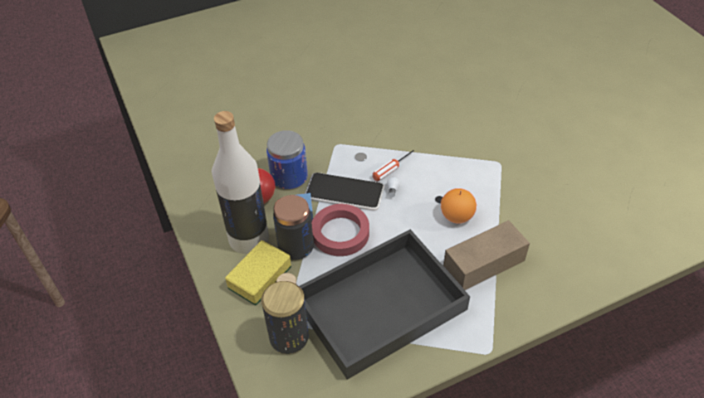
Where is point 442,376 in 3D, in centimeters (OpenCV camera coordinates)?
(14.4, 28.3, 109.7)

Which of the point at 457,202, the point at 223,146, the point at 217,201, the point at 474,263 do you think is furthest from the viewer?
the point at 217,201

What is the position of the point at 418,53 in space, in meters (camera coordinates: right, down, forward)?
(0.160, -0.352, 1.661)

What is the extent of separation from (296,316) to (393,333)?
0.611ft

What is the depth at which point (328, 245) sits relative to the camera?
4.085 feet

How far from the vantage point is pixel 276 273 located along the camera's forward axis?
120.1cm

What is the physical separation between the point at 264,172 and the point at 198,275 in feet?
0.76

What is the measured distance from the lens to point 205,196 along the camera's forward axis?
53.71 inches

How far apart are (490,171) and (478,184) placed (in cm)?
4.6

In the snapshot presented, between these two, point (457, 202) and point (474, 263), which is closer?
point (474, 263)

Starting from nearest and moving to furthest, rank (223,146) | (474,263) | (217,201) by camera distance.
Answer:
1. (223,146)
2. (474,263)
3. (217,201)

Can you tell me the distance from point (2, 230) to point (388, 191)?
1599 millimetres

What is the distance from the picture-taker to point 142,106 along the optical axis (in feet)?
5.08

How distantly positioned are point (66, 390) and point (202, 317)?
0.42m

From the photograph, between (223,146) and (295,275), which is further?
(295,275)

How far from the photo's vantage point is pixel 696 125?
147.4cm

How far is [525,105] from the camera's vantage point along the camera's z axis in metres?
1.53

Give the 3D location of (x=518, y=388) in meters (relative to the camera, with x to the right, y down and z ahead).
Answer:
(0.463, 0.528, 1.912)

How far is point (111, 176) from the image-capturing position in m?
2.49

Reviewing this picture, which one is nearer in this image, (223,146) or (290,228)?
(223,146)

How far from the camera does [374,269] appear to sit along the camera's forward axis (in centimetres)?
123.5

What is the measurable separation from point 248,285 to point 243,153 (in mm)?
230

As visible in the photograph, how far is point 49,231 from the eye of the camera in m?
2.32
